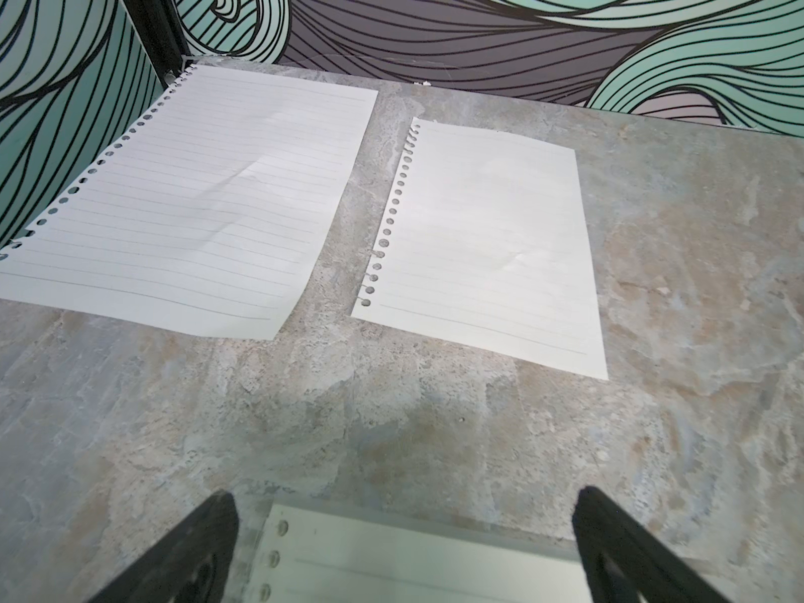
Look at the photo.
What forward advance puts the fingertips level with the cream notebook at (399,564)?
Approximately 14 mm.
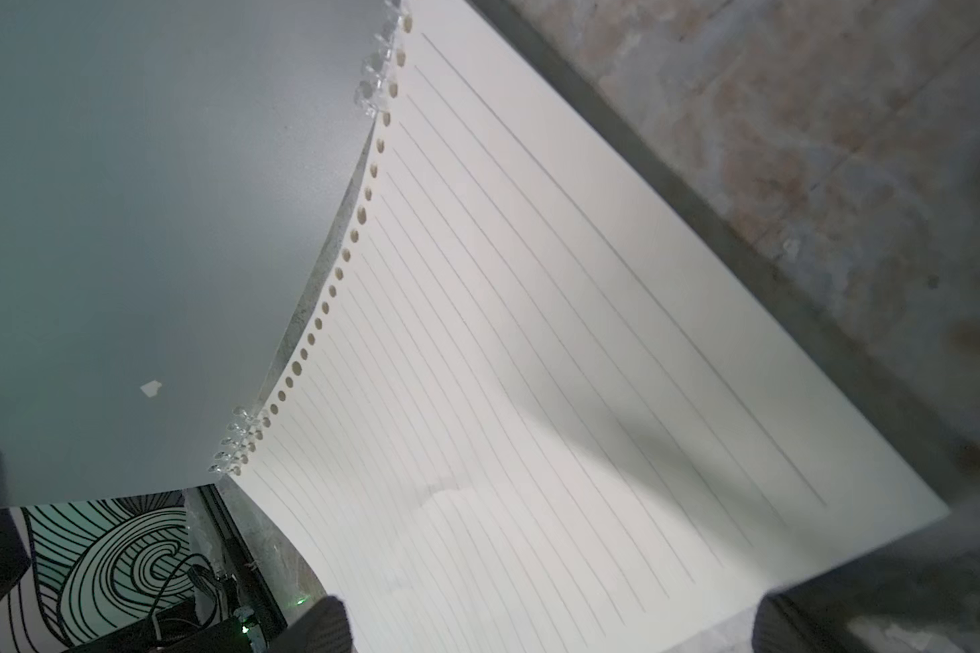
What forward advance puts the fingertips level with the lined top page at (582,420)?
Approximately 37 mm.
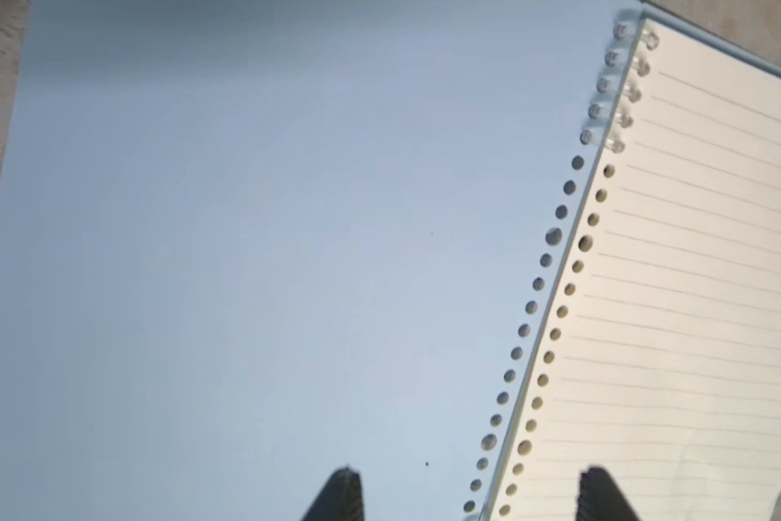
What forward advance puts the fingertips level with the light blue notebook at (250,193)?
Approximately 91 mm.
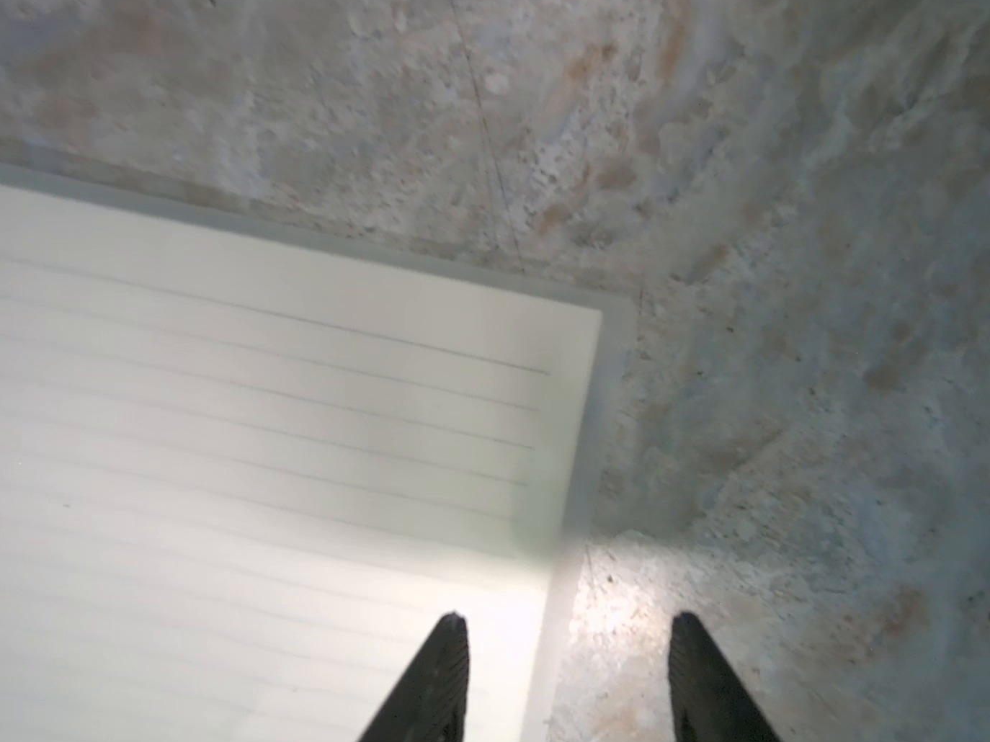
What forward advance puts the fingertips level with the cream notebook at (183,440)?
Approximately 38 mm.
